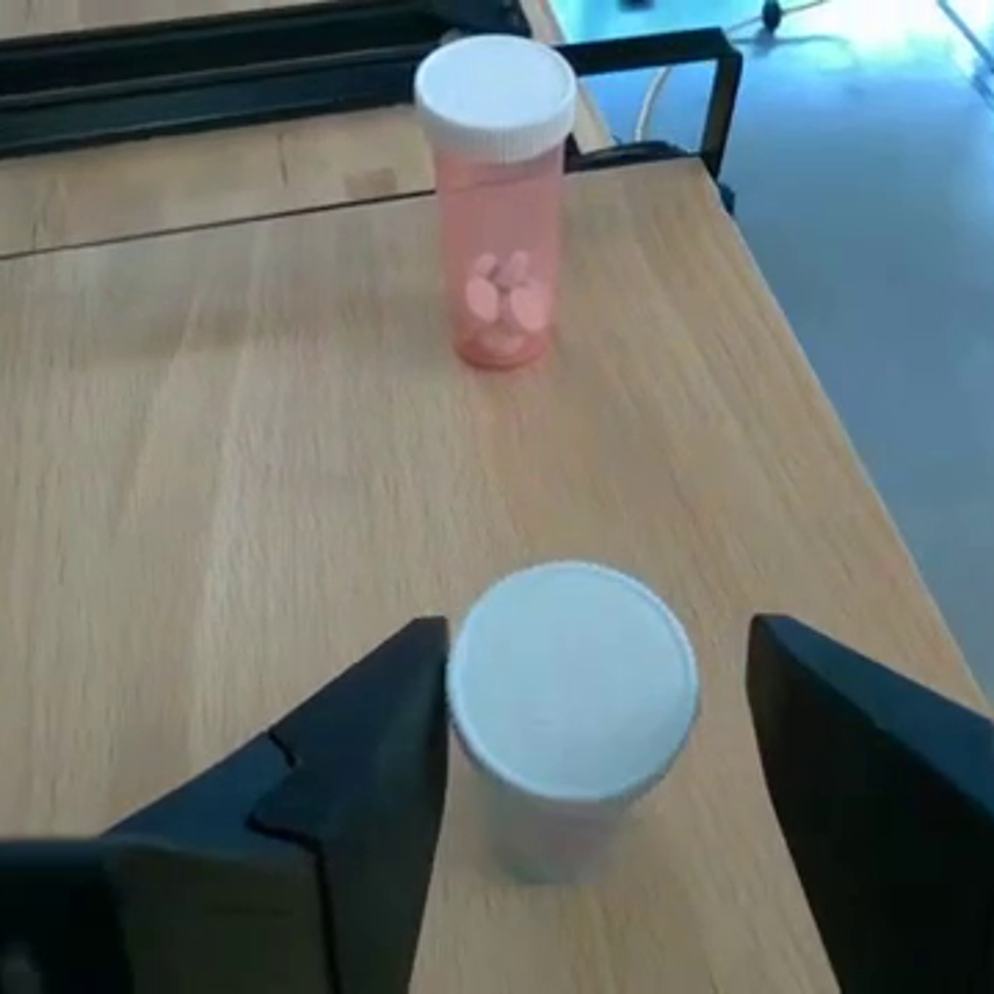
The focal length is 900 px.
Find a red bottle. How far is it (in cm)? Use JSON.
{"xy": [498, 200], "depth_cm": 15.5}
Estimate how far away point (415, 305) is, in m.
0.201
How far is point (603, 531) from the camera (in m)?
0.171
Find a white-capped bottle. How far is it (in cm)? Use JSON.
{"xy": [572, 708], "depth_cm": 8.9}
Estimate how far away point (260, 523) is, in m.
0.170
